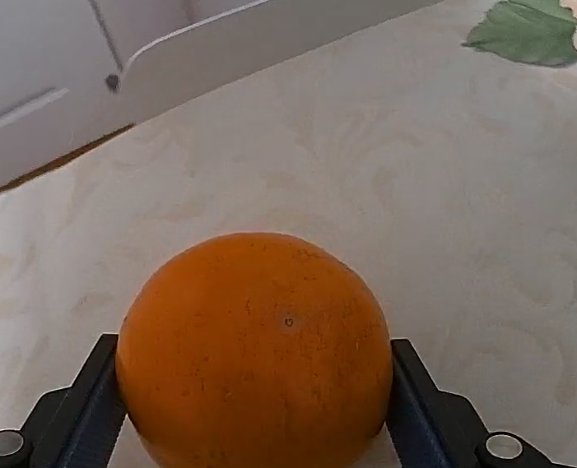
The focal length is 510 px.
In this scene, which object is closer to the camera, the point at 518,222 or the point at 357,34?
the point at 518,222

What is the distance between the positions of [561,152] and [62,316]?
0.584 ft

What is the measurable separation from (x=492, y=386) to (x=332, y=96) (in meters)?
0.114

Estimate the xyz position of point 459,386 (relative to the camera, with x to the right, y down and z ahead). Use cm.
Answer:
(4.6, 4.1, 12.5)

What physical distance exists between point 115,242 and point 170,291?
7.3cm

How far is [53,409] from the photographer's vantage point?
8.2 cm

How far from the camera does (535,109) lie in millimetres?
174

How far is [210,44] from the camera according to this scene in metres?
0.165

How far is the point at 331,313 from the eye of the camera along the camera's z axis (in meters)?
0.092

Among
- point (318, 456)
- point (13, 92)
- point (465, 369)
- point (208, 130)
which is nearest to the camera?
point (318, 456)

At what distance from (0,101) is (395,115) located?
3.592 feet

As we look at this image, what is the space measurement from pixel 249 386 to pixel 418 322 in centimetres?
6.8

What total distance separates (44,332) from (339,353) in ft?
0.328

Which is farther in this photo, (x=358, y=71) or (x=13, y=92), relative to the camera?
(x=13, y=92)

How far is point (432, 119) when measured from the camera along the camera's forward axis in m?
0.174

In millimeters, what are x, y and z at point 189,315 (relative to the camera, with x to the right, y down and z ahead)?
(-18, 15, 89)

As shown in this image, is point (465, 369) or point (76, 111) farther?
point (76, 111)

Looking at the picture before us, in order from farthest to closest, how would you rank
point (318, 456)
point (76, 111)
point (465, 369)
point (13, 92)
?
1. point (76, 111)
2. point (13, 92)
3. point (465, 369)
4. point (318, 456)

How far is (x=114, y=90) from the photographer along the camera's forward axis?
112.9 cm

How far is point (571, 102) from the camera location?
0.174m

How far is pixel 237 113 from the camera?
0.180 m

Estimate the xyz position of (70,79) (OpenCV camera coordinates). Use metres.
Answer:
(-0.492, -0.351, 1.040)

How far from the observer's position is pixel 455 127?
6.76 inches
